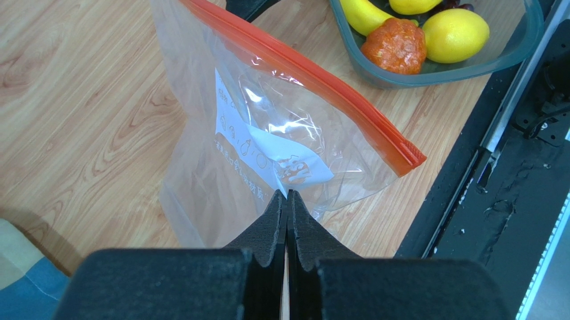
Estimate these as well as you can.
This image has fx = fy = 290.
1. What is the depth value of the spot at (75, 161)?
36.6 cm
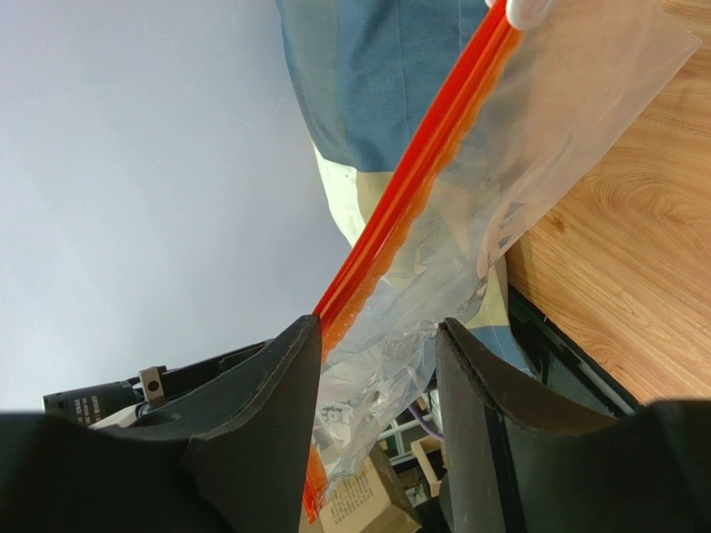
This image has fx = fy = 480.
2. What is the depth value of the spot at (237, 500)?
6.6 cm
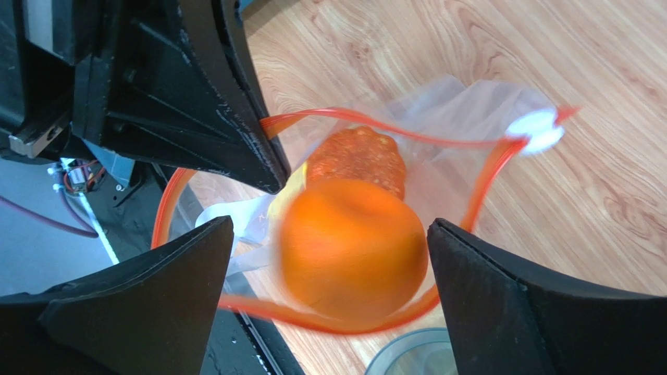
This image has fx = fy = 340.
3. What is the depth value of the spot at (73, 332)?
6.0 cm
